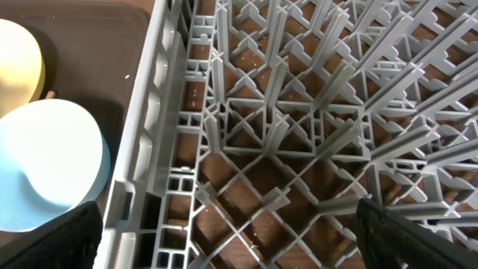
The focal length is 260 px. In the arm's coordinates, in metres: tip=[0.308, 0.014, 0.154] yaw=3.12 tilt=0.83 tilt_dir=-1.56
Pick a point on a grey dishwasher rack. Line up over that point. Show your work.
Grey dishwasher rack: at (288, 106)
Going straight down, the gripper lands at: (229, 232)
Offset right in the picture ≈ 0.064 m
Offset up in the picture ≈ 0.125 m
Picture right, in the arm's axes = (cos(yaw), sin(yaw)) = (cos(3.12), sin(3.12)) = (-1.000, 0.022)
Picture up, in the arm's axes = (-sin(yaw), cos(yaw)) = (-0.022, -1.000)
Move = offset right × picture right + offset up × picture up = 0.064 × (-1.000, 0.022) + 0.125 × (-0.022, -1.000) = (-0.067, -0.124) m
Target = tip + move = (0.308, 0.014) + (-0.067, -0.124) = (0.241, -0.110) m
Length of the move = √((-0.067)² + (-0.124)²) = 0.141 m
Lined up already (within 0.02 m)? 0.141 ≥ 0.02, so no
